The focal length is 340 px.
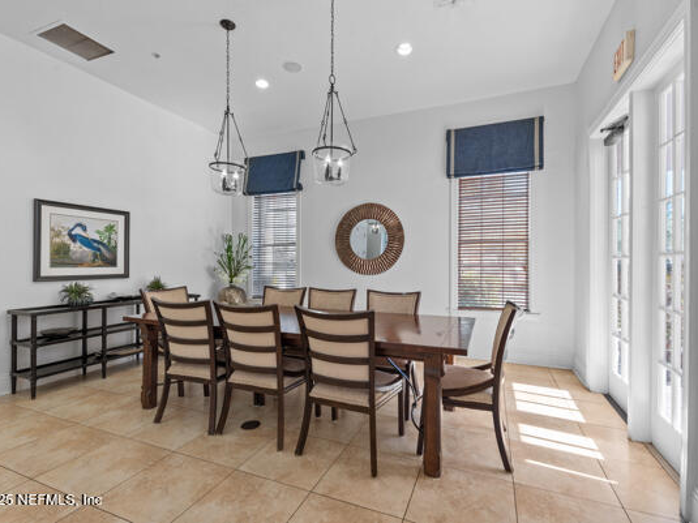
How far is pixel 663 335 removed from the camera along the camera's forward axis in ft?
7.15

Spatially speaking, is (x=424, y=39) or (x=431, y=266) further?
(x=431, y=266)

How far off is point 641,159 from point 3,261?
5.36 metres

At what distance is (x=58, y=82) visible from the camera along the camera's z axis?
141 inches

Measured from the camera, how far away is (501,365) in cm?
197

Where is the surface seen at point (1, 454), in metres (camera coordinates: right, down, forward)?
(-2.22, 1.24, 2.23)

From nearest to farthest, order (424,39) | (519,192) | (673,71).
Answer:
(673,71), (424,39), (519,192)

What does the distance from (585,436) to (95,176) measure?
529cm

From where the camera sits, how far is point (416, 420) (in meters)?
2.64

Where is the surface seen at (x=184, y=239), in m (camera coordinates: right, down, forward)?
(-2.38, -0.32, 5.01)

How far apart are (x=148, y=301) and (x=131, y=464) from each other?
4.70 feet

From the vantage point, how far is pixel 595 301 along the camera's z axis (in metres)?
3.22

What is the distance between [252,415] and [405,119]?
3958 millimetres

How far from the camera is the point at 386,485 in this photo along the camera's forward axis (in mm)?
1874

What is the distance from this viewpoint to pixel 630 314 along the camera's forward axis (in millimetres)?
2406

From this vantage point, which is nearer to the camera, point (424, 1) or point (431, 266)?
point (424, 1)

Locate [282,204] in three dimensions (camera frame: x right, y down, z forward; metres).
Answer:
(-1.05, -0.91, 5.44)

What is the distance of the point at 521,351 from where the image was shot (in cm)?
405

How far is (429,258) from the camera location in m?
4.44

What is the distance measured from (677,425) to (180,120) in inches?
237

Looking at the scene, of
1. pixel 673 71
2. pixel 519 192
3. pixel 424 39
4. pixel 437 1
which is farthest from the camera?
pixel 519 192

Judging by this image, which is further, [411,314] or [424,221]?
[424,221]

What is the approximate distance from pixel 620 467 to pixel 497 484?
82 cm
